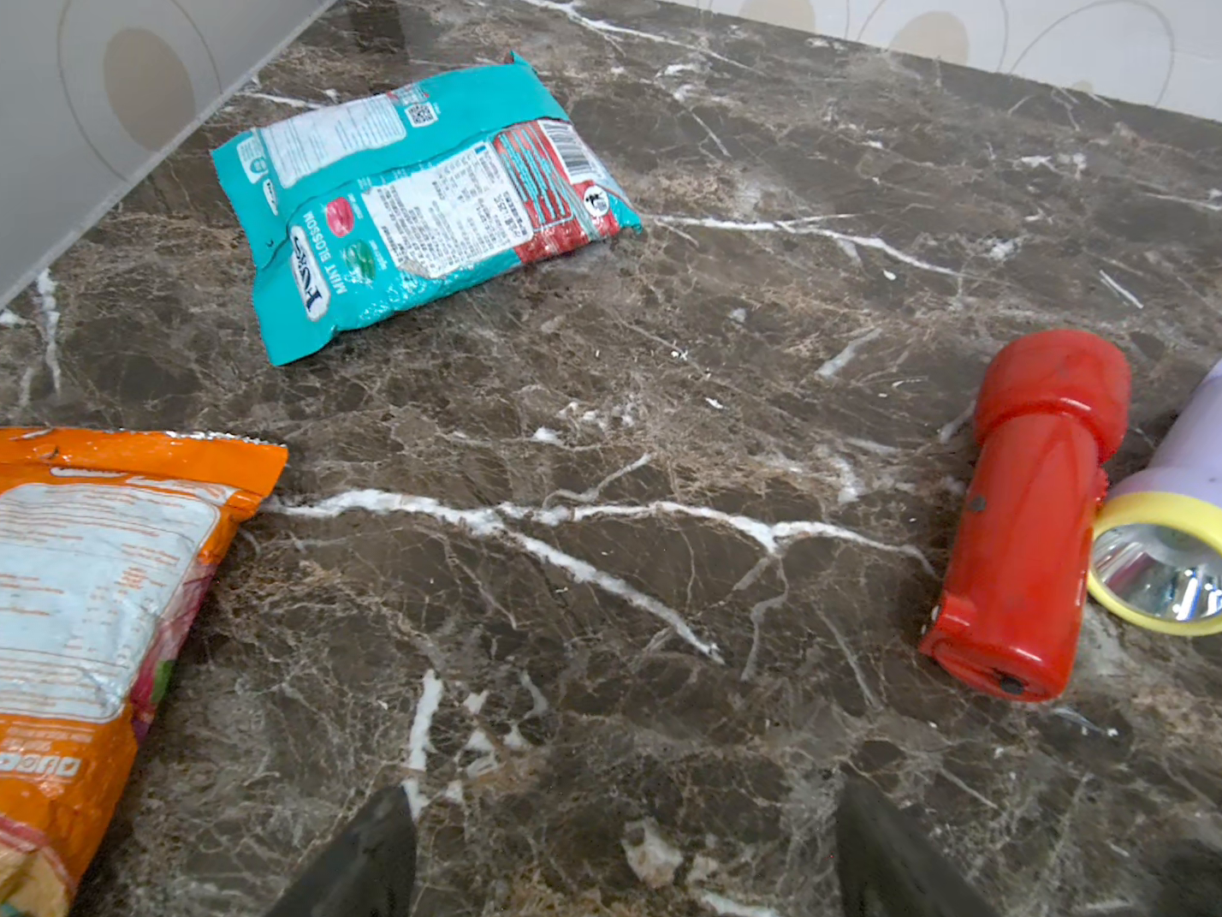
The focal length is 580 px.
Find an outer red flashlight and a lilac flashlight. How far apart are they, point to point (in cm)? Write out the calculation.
Outer red flashlight: pixel (1050, 418), depth ≈ 19.6 cm
Lilac flashlight: pixel (1187, 528), depth ≈ 17.0 cm
Gap across the image ≈ 4.0 cm
Depth gap = 19.6 − 17.0 = 2.6 cm
Distance = √(gap across the image² + depth gap²) = √(4.0² + 2.6²) = 4.8 cm
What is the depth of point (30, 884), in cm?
13.0
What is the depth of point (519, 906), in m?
0.150
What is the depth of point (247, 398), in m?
0.220
